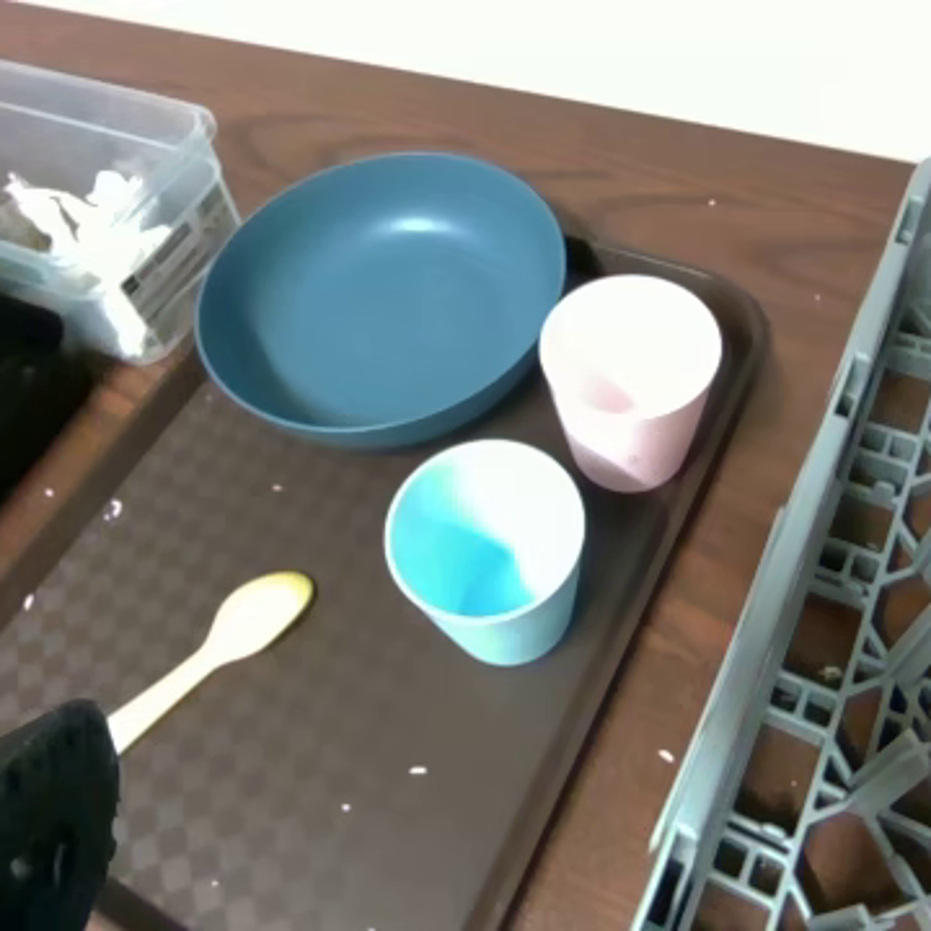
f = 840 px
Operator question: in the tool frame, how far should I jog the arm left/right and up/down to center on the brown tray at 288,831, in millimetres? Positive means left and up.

[92, -213]

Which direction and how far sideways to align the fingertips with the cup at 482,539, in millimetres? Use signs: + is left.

12

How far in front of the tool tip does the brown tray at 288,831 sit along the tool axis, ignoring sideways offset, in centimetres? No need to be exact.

18

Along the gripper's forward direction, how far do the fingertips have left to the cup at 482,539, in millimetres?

248

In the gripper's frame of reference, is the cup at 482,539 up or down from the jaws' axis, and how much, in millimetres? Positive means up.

-112

